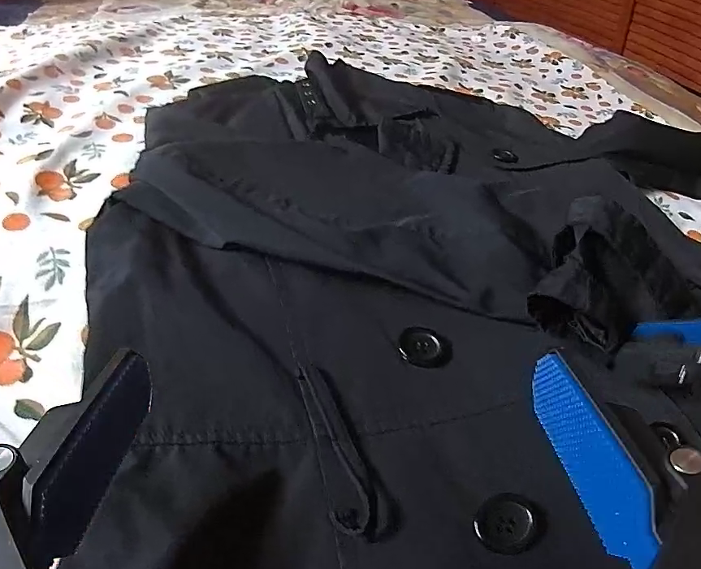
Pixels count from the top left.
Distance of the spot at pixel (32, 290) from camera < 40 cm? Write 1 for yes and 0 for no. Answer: 1
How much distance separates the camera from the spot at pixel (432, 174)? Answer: 38.4 cm
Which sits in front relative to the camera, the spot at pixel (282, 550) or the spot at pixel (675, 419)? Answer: the spot at pixel (282, 550)
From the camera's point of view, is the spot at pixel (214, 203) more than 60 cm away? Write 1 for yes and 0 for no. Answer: 0
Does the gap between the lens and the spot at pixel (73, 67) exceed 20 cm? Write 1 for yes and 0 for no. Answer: 1
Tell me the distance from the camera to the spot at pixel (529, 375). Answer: 23.5 cm
